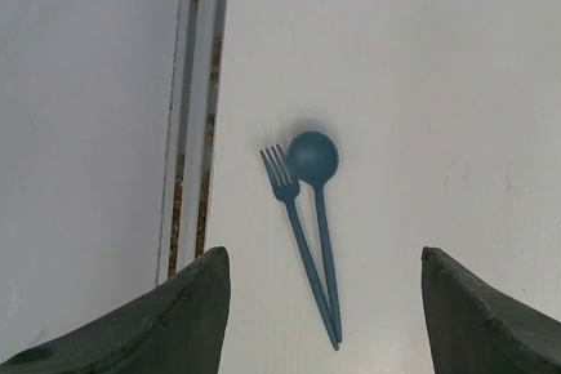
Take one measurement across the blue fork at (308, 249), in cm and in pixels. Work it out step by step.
Actual size: about 15.2 cm
Opposite edges: (272, 146), (331, 315)
Apparent size = sqrt((331 - 272)^2 + (315 - 146)^2) = 179 px
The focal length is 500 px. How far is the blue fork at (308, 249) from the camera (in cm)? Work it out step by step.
Depth = focal length * actual size / apparent size = 500 * 15.2 / 179 = 42.5 cm
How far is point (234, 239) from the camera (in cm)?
44.2
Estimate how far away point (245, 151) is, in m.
0.44
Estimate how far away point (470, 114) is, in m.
0.40
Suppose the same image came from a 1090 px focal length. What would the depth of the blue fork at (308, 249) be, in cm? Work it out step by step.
Depth = focal length * actual size / apparent size = 1090 * 15.2 / 179 = 92.6 cm
